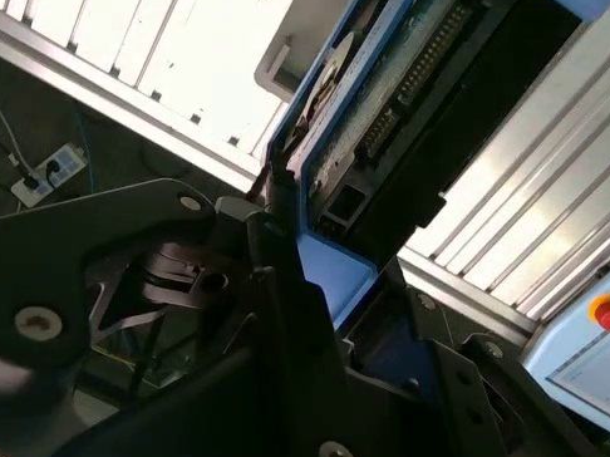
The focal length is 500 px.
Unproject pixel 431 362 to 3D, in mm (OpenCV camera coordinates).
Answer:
(25, 26, 97)

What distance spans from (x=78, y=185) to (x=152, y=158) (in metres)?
0.228

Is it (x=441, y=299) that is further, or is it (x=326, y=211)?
(x=441, y=299)

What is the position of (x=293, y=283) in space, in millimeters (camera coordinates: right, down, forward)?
(-2, 10, 93)

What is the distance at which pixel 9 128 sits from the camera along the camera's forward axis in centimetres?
129.0

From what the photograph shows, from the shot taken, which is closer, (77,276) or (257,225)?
(77,276)

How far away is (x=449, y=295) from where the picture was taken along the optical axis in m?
0.554

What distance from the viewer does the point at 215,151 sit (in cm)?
47.4

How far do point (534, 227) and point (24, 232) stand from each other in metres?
0.518

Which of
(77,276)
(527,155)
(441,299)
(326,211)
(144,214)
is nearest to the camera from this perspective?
(77,276)

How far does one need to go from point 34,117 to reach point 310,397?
4.694 feet

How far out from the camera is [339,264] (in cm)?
11.6

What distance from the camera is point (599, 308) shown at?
20.28 inches

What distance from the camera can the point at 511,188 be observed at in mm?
494

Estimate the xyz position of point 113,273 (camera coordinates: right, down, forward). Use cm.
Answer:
(-3.5, 0.8, 9.0)

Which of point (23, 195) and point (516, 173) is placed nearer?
point (516, 173)

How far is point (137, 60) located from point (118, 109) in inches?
1.90

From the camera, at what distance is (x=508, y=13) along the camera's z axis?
0.305 ft

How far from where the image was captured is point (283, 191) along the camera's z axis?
0.137m

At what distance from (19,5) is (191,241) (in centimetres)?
42.0

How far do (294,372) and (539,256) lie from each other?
52.0 centimetres

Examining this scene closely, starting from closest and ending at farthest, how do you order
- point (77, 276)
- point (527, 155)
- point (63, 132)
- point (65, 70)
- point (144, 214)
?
1. point (77, 276)
2. point (144, 214)
3. point (65, 70)
4. point (527, 155)
5. point (63, 132)

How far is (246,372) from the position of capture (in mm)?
79
